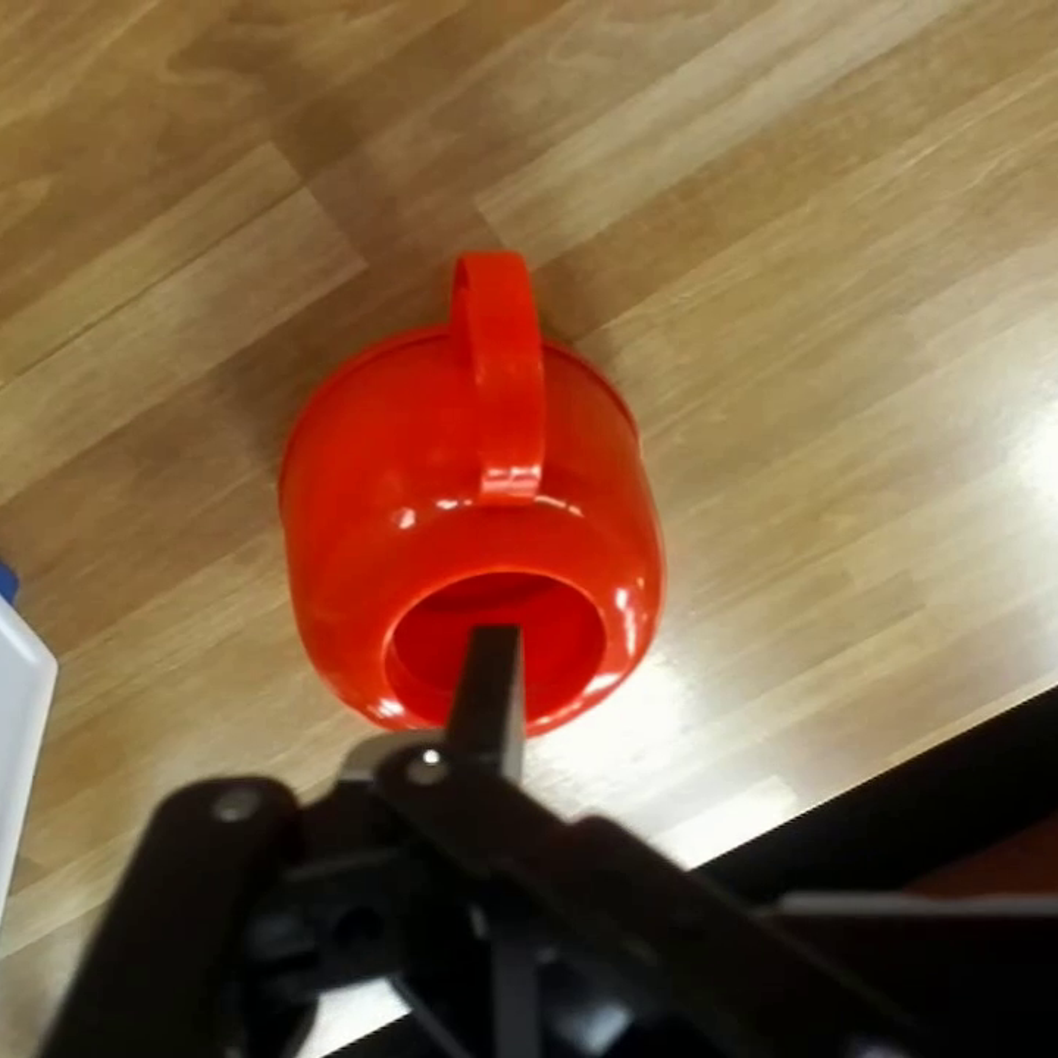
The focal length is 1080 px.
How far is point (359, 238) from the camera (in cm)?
30.4
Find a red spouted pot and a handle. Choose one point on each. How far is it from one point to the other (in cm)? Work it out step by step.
Red spouted pot: at (466, 497), depth ≈ 26.8 cm
Handle: at (492, 299), depth ≈ 25.1 cm
Offset in the image plane ≈ 4.6 cm
Depth offset = 26.8 − 25.1 = 1.7 cm
Distance = √(offset in the image plane² + depth offset²) = √(4.6² + 1.7²) = 4.9 cm
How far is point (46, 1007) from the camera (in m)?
0.503
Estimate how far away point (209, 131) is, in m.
0.278
